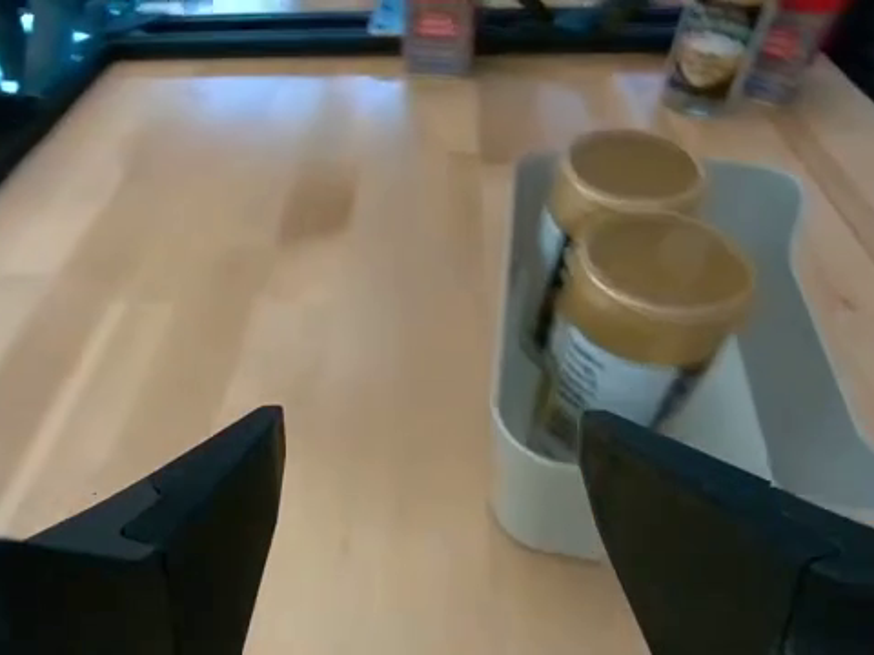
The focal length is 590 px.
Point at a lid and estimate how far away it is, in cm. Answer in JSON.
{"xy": [627, 164], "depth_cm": 24.3}
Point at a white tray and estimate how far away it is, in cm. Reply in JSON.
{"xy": [765, 417], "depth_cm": 27.9}
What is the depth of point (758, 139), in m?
0.461
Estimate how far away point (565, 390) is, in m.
0.233
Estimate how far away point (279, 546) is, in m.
0.261
